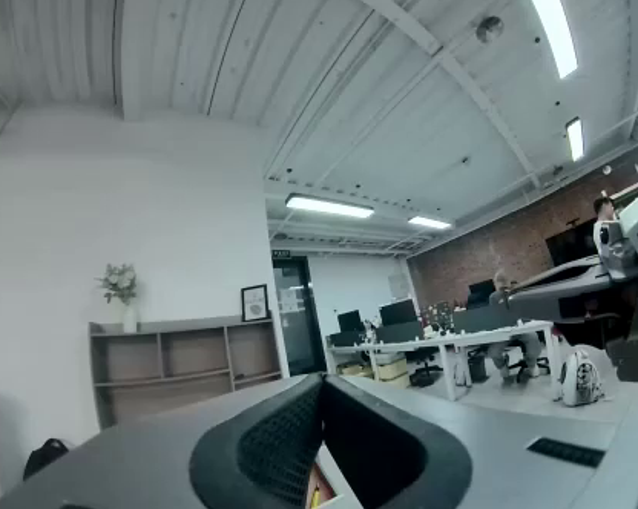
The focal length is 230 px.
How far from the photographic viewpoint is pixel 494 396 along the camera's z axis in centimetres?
195.5

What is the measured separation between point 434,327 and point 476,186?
2.756 metres

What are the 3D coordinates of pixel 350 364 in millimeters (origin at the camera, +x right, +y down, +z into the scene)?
(588, 2043, 4014)

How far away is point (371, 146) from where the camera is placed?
8.018 feet

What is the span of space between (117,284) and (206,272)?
0.477 m

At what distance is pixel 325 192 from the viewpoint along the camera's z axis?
312.2 centimetres

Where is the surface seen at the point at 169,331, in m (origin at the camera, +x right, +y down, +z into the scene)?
(-0.695, 0.355, 0.930)

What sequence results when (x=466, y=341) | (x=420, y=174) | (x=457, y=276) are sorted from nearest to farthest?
(x=466, y=341), (x=420, y=174), (x=457, y=276)

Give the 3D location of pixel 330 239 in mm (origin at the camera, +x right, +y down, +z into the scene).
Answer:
(245, -315, 4927)

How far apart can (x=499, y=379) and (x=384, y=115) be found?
11.256 feet

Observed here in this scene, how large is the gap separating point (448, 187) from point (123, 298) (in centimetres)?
434.4

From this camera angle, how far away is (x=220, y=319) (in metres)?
1.177

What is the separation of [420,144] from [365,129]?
84.2cm

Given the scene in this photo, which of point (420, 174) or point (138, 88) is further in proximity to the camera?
point (420, 174)

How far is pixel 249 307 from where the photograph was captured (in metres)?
1.249

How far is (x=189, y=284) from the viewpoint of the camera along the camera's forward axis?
1.157 m

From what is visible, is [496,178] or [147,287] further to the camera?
[496,178]

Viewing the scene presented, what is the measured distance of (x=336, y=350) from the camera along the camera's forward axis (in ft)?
13.419

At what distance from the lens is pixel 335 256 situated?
5299 millimetres

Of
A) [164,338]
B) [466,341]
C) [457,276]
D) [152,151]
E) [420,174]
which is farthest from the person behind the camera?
[457,276]

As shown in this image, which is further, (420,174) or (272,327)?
(420,174)

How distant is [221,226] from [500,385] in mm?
3415

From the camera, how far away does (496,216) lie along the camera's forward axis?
4.350m
